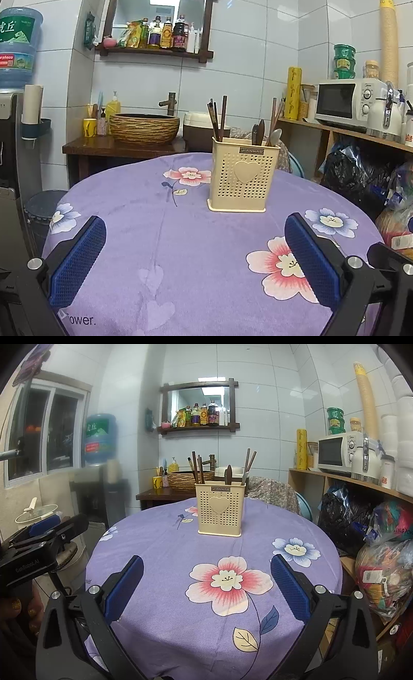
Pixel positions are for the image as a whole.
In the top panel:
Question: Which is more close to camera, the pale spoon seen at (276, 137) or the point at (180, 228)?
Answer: the point at (180, 228)

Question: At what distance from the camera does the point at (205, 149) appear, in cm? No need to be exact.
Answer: ~105 centimetres

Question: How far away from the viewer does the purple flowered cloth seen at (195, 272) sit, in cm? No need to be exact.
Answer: ~29 centimetres

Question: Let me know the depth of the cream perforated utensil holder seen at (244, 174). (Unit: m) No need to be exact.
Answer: ~0.47 metres

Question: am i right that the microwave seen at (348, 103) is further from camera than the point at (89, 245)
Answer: yep

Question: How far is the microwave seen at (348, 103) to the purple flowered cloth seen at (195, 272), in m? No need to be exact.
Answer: ~1.11 metres

